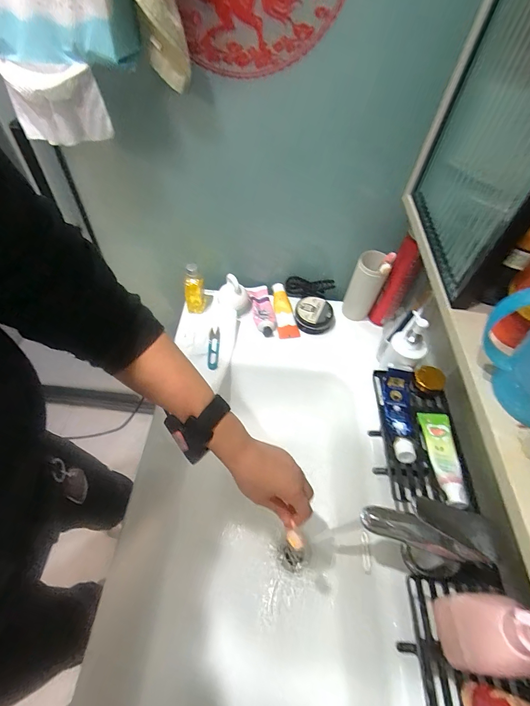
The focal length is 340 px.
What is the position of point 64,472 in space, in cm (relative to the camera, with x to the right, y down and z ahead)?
(-29.1, 17.0, 48.8)

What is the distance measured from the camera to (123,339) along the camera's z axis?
36.5 cm

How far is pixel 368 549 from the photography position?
0.54 metres

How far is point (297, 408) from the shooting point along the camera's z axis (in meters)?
0.71

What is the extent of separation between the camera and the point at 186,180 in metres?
0.66

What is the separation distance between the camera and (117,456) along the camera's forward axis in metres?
1.27

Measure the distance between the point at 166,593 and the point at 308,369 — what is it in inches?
17.81

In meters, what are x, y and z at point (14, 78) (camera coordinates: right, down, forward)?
(-0.313, -0.342, 0.397)

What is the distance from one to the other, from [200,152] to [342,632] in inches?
33.02

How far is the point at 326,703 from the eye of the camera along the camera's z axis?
0.51 m

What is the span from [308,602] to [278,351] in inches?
17.56

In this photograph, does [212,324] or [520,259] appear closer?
[520,259]

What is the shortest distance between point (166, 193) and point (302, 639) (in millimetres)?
835

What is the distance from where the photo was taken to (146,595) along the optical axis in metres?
0.55

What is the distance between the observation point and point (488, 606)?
335 mm

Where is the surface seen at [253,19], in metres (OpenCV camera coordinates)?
(-0.015, -0.439, 0.427)

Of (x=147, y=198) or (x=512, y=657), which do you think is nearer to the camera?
(x=512, y=657)

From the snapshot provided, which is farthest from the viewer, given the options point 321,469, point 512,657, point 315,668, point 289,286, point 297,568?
point 289,286

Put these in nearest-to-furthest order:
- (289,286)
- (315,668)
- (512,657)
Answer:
(512,657) → (315,668) → (289,286)

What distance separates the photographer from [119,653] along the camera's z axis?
0.50m

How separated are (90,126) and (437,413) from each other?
0.66 m

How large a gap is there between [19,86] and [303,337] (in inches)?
23.64

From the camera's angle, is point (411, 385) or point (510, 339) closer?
point (510, 339)
